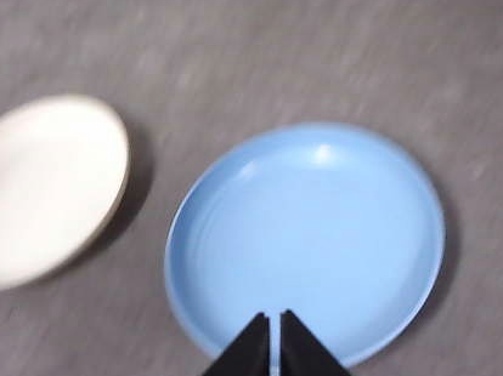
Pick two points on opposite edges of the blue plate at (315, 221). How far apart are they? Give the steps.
Real span ≈ 19.9 cm
Edges: (166, 266), (444, 228)
Apparent span = √((444 - 166)² + (266 - 228)²) = 281 px
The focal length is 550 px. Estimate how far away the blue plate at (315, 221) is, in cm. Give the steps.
Distance from the camera = focal length × real span / apparent span = 550 × 19.9 / 281 = 39.0 cm
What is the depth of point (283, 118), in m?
0.48
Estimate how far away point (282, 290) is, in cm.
39.2
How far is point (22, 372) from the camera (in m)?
0.42
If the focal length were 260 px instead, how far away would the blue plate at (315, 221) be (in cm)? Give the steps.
Distance from the camera = focal length × real span / apparent span = 260 × 19.9 / 281 = 18.4 cm
